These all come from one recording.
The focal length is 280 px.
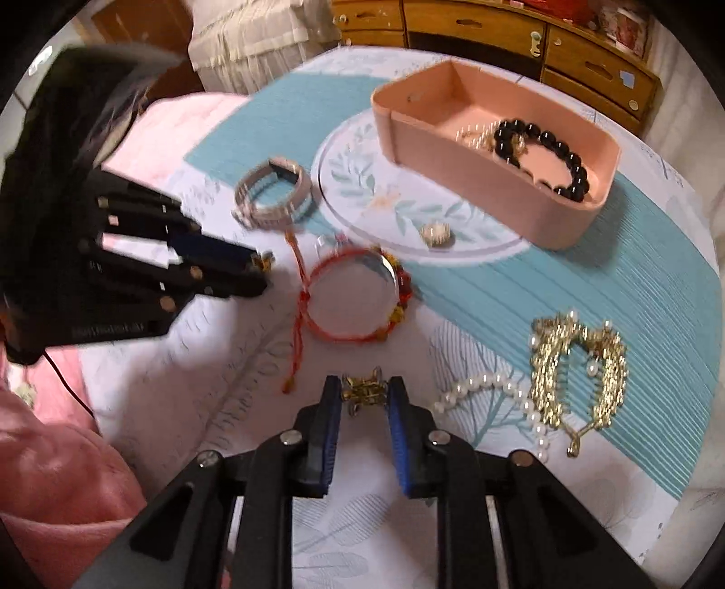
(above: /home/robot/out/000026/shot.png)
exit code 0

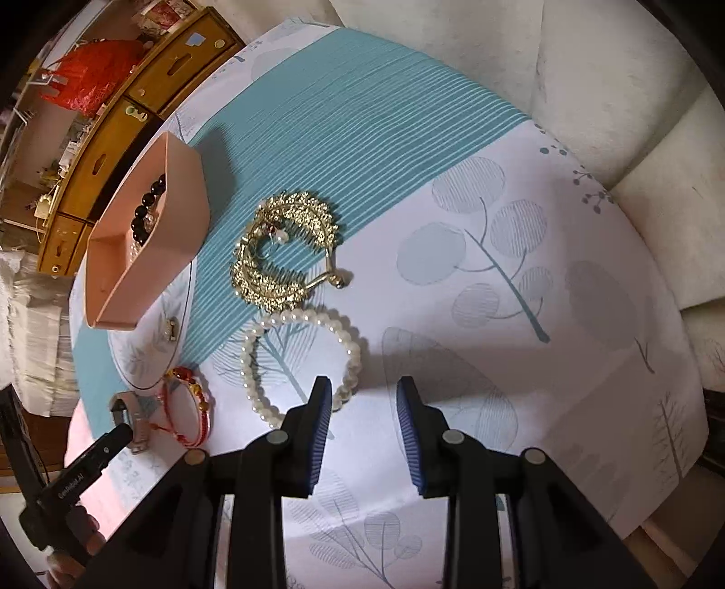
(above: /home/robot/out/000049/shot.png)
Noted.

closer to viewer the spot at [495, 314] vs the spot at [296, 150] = the spot at [495, 314]
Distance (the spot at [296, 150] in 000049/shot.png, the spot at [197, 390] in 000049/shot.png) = 7.1 inches
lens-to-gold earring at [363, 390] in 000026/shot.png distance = 5.1 inches
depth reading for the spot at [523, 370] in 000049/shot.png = 4.5 inches
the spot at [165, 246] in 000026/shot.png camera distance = 8.8 inches
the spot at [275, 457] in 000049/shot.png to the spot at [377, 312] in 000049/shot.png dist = 3.4 inches
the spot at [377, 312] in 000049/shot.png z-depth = 5.4 inches
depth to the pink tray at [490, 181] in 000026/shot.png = 5.4 inches
